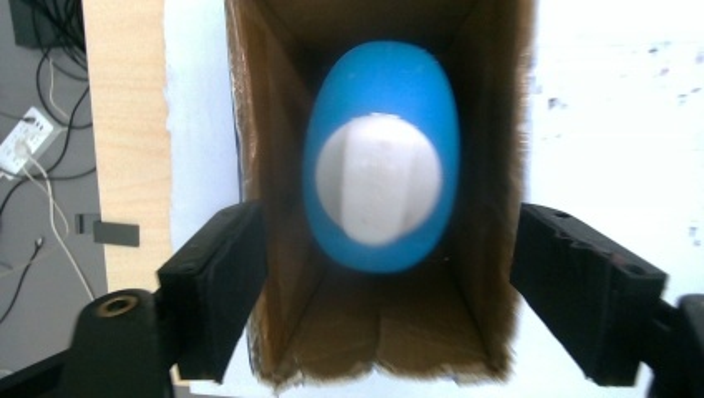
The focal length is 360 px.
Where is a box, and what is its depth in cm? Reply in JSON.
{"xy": [419, 322], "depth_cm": 16.4}
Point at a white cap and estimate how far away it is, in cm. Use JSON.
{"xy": [377, 169], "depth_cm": 9.7}
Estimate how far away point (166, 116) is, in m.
0.317
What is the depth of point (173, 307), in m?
0.067
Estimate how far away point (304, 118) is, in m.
0.201
